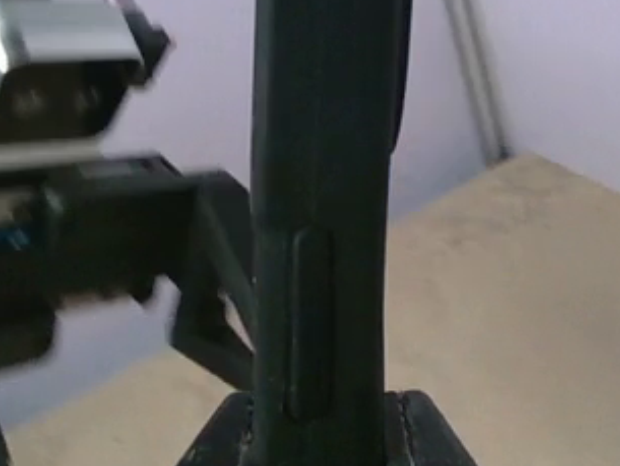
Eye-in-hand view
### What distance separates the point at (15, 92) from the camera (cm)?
Roughly 22.0cm.

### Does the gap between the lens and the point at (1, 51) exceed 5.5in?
Yes.

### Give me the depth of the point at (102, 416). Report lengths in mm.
Roughly 772mm.

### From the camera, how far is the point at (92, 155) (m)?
Roughly 0.271m.

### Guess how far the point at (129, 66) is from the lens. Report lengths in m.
Roughly 0.229m.

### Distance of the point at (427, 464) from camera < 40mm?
No.

